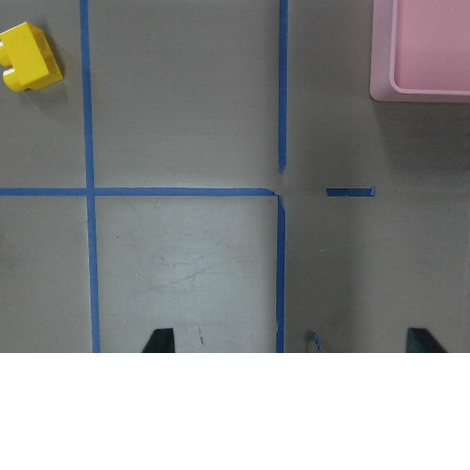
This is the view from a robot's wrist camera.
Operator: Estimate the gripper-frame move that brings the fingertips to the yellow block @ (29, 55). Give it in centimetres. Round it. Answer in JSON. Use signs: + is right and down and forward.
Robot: {"right_cm": -28, "down_cm": -19, "forward_cm": 29}
